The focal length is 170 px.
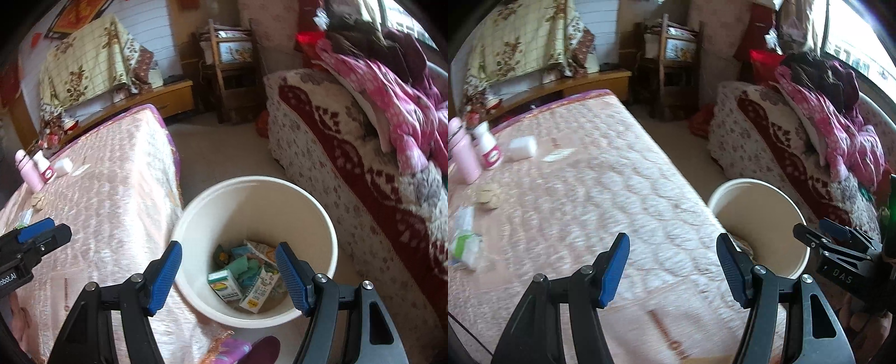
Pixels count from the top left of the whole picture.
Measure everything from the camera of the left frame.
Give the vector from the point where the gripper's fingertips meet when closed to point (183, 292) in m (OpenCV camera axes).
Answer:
(-0.061, 0.095, 0.077)

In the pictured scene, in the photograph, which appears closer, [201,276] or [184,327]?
[184,327]

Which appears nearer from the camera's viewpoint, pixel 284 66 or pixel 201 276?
pixel 201 276

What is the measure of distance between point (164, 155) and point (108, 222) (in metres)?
0.366

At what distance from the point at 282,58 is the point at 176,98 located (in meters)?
0.942

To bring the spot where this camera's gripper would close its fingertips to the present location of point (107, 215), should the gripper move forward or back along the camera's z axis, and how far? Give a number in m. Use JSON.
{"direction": "forward", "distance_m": 0.070}

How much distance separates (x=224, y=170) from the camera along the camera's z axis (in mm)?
948

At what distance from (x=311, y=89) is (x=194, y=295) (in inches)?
23.84

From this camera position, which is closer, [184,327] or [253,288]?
[184,327]

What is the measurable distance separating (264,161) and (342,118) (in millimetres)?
592

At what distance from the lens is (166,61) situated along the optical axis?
3.810 ft

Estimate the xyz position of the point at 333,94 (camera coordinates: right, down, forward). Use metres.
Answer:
(0.321, -0.309, 0.372)

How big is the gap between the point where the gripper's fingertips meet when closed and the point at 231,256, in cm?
33.3

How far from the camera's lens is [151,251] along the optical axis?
19.3 centimetres

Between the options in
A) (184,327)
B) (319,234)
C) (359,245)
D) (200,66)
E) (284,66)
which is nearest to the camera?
(184,327)

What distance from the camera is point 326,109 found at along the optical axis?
1.293ft

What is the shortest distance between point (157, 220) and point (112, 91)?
166.2 centimetres

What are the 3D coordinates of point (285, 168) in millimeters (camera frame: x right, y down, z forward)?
(293, -143, 812)

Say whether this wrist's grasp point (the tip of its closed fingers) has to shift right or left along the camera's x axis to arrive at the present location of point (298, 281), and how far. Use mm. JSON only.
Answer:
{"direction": "right", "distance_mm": 34}

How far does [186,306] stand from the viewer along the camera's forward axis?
19.6 cm

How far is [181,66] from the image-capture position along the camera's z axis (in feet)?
4.068

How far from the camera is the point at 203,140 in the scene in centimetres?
119.5

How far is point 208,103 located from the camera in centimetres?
150.9

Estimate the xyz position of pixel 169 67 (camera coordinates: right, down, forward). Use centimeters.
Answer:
(-53.6, -121.5, 121.7)

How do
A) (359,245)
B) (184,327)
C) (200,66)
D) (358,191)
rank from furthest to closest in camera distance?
(200,66) > (359,245) > (358,191) > (184,327)

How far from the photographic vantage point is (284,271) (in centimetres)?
9.4

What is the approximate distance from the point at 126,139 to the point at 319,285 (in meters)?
0.463
